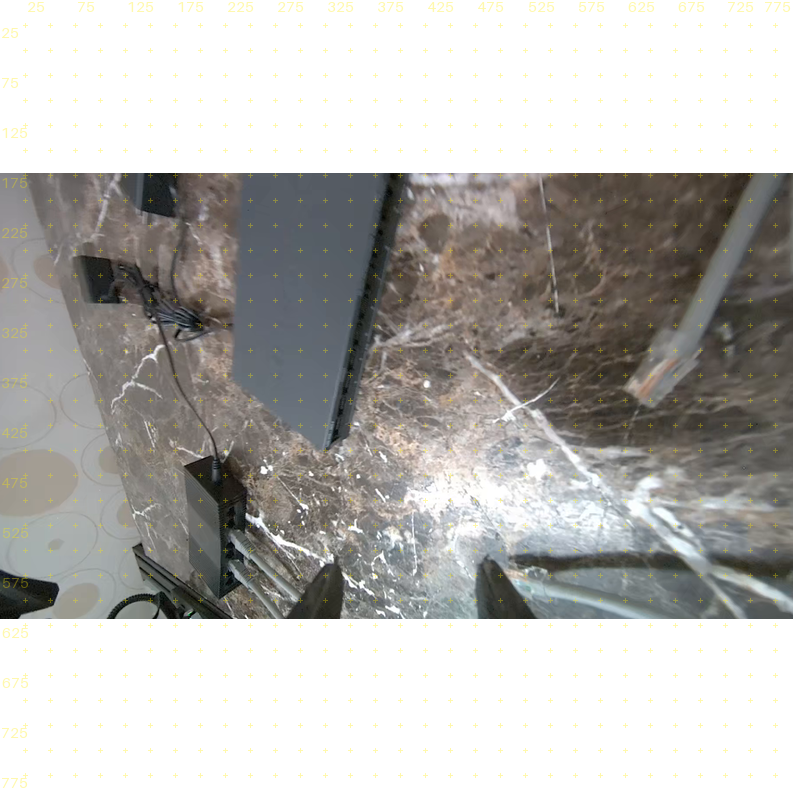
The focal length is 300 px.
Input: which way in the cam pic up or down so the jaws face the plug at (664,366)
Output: Up.
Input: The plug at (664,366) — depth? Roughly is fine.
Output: 10 centimeters.
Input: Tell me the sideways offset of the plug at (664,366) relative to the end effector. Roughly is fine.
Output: 8 centimeters to the right.
